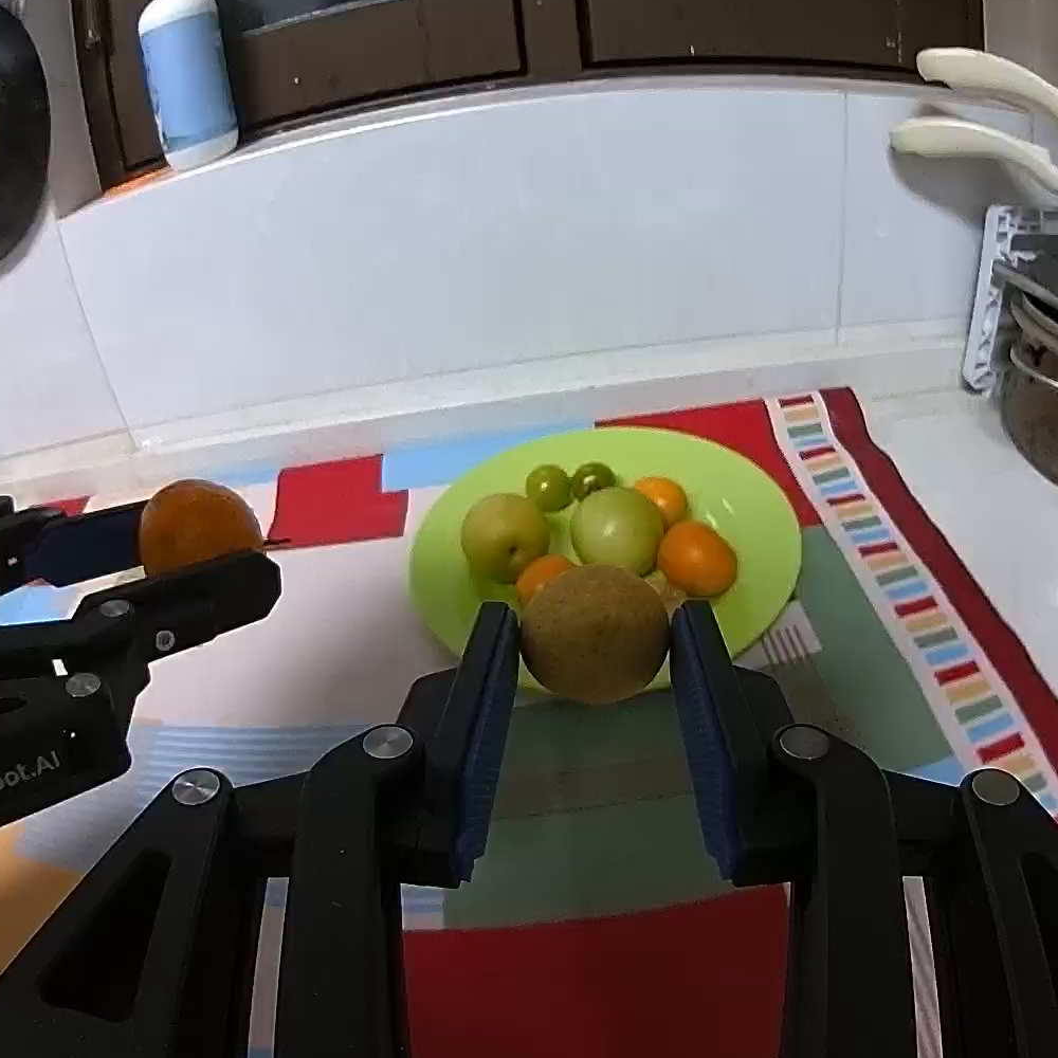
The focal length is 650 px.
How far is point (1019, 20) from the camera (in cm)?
37.2
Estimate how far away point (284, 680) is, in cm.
30.8
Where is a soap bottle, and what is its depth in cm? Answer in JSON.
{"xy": [181, 42], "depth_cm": 31.1}
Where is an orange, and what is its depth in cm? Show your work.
Pixel: (692, 558)
Endpoints: (667, 531), (726, 590)
Apparent span = sqrt((726 - 667)^2 + (590 - 531)^2) = 83 px
Real span ≈ 4.3 cm
Depth = focal length * real span / apparent span = 650 * 4.3 / 83 = 33.7 cm
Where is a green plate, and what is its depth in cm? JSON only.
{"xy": [733, 496], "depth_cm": 39.1}
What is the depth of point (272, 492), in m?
0.446
